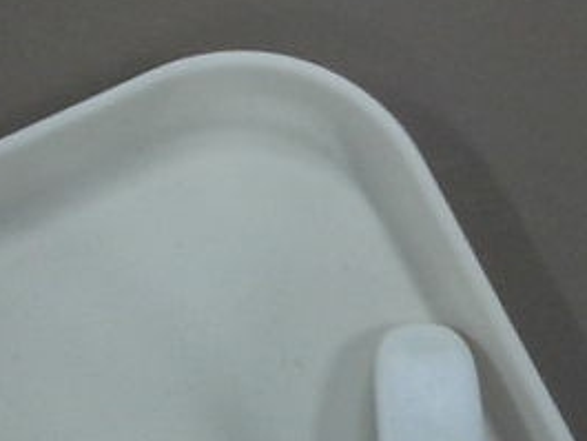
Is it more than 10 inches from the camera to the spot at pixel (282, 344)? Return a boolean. false
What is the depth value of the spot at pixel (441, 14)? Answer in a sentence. In camera coordinates, the spot at pixel (441, 14) has a depth of 7.6 inches.
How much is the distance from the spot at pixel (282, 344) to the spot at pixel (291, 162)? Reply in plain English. Straight-line distance, the spot at pixel (282, 344) to the spot at pixel (291, 162): 1.2 inches.
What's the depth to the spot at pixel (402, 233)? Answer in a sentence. The spot at pixel (402, 233) lies at roughly 7.2 inches from the camera.
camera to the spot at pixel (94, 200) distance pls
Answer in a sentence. In this image, the depth of the spot at pixel (94, 200) is roughly 7.2 inches.
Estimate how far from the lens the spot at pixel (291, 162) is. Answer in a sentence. The camera is separated from the spot at pixel (291, 162) by 7.3 inches.
